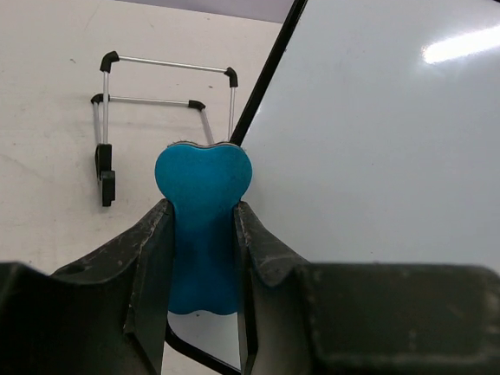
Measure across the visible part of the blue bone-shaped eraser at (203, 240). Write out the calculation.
True size ≈ 6.8 cm
Endpoints: (203, 146), (203, 309)
Apparent size = 309 − 146 = 163 px
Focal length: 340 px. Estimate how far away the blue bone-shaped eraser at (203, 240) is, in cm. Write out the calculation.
Depth = focal length × true size ÷ apparent size = 340 × 6.8 ÷ 163 = 14.2 cm
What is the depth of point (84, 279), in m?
0.066
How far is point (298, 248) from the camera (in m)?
0.169
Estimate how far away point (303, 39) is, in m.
0.159
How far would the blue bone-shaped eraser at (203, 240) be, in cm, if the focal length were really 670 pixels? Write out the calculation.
Depth = focal length × true size ÷ apparent size = 670 × 6.8 ÷ 163 = 28.0 cm
